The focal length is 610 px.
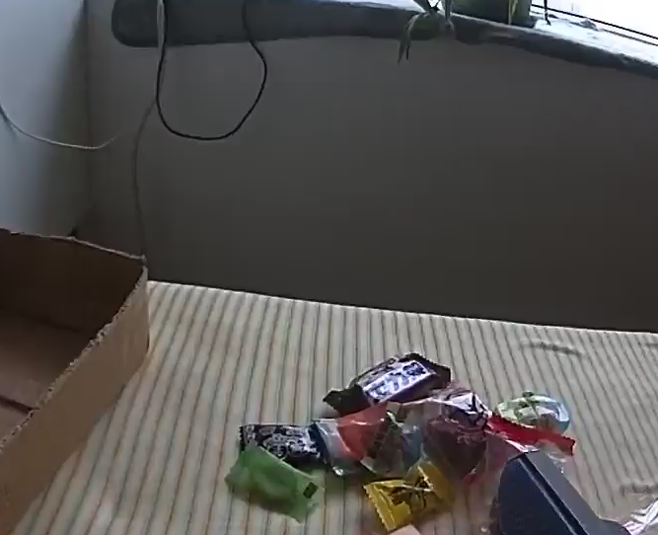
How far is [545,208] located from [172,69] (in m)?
0.538

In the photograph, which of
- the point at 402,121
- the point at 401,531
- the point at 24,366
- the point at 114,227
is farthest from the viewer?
the point at 114,227

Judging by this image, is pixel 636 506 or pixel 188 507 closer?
pixel 188 507

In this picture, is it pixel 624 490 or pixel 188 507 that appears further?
pixel 624 490

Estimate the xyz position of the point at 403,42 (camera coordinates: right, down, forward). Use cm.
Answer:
(9.8, -27.6, 71.5)

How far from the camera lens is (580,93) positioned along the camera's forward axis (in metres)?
0.744

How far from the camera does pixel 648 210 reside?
81.8cm

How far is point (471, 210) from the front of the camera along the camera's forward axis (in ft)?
2.677

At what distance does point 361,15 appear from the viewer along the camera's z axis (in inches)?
27.83

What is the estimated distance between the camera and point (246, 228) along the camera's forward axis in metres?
0.827

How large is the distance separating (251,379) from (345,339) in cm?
8.0

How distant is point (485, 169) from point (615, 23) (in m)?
0.988

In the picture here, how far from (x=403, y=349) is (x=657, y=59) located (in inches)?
26.91

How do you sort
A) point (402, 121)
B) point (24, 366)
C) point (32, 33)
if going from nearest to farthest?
point (24, 366) < point (32, 33) < point (402, 121)

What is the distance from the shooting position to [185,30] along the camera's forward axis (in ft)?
2.347

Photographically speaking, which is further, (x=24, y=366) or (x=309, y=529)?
(x=24, y=366)

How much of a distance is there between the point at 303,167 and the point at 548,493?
72.3cm

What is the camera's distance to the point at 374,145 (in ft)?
2.551

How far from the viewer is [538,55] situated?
28.50 inches

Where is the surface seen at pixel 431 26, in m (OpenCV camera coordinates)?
(0.133, -0.296, 0.703)

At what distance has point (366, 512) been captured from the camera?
0.286 m

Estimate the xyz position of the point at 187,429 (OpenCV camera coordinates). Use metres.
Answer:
(-0.076, 0.089, 0.318)

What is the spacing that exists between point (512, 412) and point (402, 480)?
8.8 centimetres
